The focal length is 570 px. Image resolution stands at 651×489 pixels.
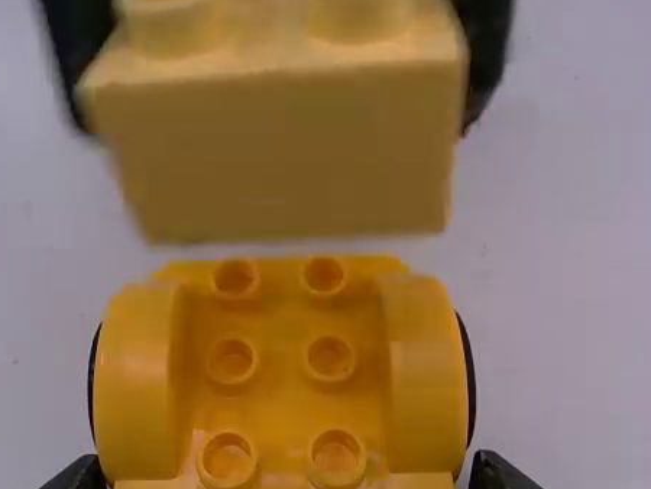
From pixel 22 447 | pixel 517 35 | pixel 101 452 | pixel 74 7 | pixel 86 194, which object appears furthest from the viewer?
pixel 517 35

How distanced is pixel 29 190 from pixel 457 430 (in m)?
0.124

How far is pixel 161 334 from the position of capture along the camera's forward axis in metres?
0.084

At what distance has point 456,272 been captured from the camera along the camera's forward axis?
0.134 metres

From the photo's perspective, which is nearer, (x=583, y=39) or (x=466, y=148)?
(x=466, y=148)

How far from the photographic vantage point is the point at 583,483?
105 mm

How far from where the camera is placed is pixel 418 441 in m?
0.081

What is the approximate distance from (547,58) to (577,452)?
0.128 meters

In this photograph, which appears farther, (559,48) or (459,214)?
(559,48)

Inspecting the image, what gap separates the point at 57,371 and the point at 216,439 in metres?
0.053

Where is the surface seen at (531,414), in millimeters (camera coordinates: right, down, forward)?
(41, 34, 113)

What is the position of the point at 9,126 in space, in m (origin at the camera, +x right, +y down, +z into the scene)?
(-0.092, -0.035, 0.161)

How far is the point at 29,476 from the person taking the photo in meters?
0.101

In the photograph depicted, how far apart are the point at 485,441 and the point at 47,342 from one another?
94 millimetres

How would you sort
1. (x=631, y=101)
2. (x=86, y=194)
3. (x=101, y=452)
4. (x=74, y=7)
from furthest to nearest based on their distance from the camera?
(x=631, y=101) → (x=86, y=194) → (x=101, y=452) → (x=74, y=7)

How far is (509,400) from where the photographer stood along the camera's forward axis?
0.378 feet

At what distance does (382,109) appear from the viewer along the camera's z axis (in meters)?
0.049

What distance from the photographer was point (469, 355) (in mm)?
92

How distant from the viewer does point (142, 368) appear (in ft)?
0.265

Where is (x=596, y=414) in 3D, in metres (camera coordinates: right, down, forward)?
(0.054, 0.034, 0.114)

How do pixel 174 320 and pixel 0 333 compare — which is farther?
pixel 0 333

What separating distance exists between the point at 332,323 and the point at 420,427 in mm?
23

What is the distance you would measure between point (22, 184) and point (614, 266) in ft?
0.494
